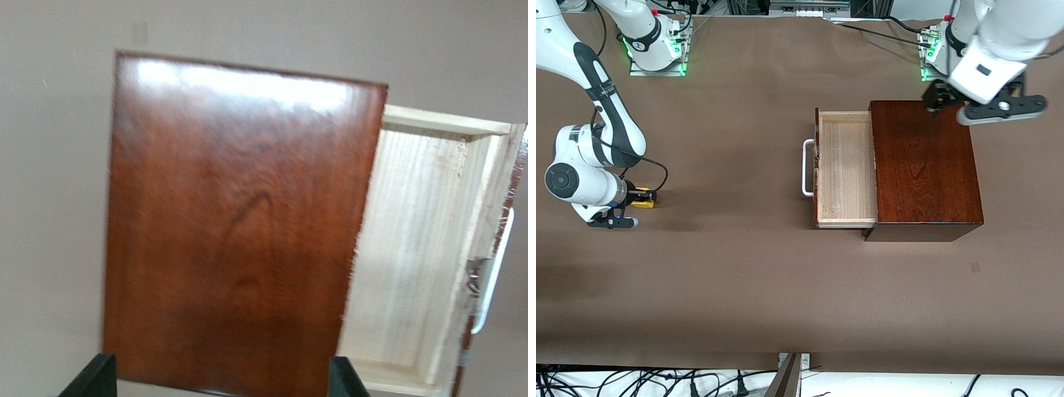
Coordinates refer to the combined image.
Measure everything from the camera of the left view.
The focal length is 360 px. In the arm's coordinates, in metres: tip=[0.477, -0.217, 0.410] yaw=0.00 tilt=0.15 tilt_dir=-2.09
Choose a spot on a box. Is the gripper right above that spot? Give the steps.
Box: at (234, 225)
Where the gripper would land: (249, 247)
Error right in the image ≈ -0.016 m
Error up in the image ≈ 0.023 m
Image right, in the arm's axes = (cos(yaw), sin(yaw)) = (cos(0.00), sin(0.00)) = (1.000, 0.000)
Image up, in the arm's axes = (-sin(yaw), cos(yaw)) = (0.000, 1.000)
Move = error right × image right + error up × image up = -0.016 × (1.000, 0.000) + 0.023 × (0.000, 1.000) = (-0.016, 0.023) m
New position = tip + move = (0.477, -0.217) + (-0.016, 0.023) = (0.461, -0.194) m
Distance to move = √((-0.016)² + 0.023²) = 0.028 m
Lined up (within 0.02 m)? 0.028 ≥ 0.02, so no
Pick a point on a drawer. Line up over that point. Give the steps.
Drawer: at (412, 262)
Where the gripper would land: (249, 247)
Error right in the image ≈ 0.197 m
Error up in the image ≈ -0.047 m
Image right, in the arm's axes = (cos(yaw), sin(yaw)) = (cos(0.00), sin(0.00)) = (1.000, 0.000)
Image up, in the arm's axes = (-sin(yaw), cos(yaw)) = (0.000, 1.000)
Move = error right × image right + error up × image up = 0.197 × (1.000, 0.000) + (-0.047) × (0.000, 1.000) = (0.197, -0.047) m
New position = tip + move = (0.477, -0.217) + (0.197, -0.047) = (0.674, -0.264) m
Distance to move = √(0.197² + (-0.047)²) = 0.203 m
Already lined up (within 0.02 m)? 0.203 ≥ 0.02, so no
